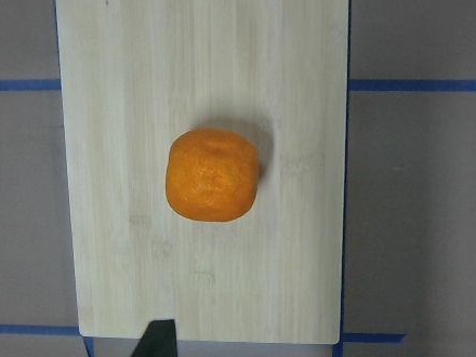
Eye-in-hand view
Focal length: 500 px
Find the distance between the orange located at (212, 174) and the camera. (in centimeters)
35.0 cm
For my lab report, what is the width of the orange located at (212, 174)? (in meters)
0.067 m
